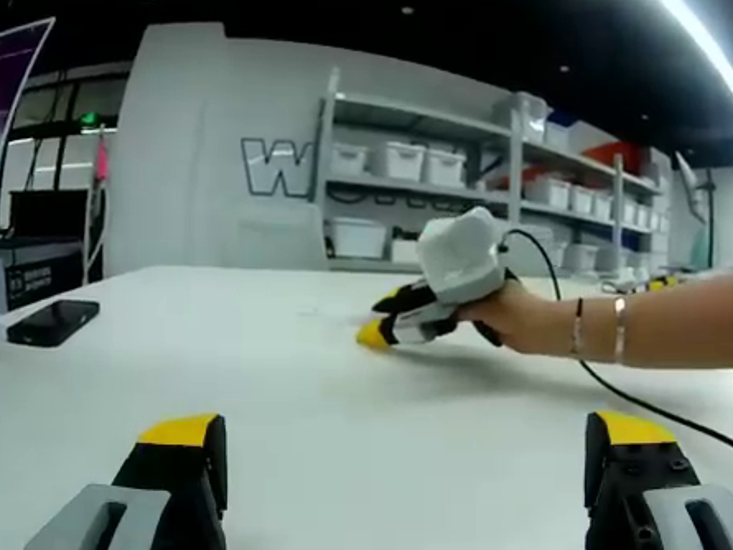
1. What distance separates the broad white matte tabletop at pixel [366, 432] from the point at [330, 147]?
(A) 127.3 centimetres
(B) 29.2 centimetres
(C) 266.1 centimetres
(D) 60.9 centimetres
(C) 266.1 centimetres
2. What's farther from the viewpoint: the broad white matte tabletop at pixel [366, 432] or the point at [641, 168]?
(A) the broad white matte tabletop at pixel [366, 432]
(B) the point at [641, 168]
(B) the point at [641, 168]
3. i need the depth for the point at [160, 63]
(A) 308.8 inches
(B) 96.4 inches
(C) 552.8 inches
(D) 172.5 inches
(B) 96.4 inches
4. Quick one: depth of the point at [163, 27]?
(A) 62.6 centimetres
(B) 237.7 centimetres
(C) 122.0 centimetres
(B) 237.7 centimetres
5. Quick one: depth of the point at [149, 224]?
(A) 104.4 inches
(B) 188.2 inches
(A) 104.4 inches
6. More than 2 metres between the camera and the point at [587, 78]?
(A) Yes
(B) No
(A) Yes
